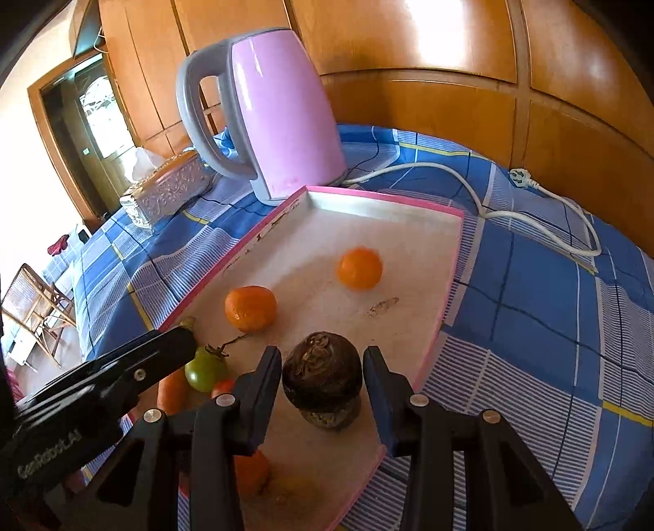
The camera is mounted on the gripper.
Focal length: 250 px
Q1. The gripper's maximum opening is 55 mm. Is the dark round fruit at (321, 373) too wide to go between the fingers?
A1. no

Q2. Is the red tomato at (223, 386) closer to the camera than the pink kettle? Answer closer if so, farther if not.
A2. closer

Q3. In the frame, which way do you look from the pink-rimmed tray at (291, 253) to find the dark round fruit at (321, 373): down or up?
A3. down

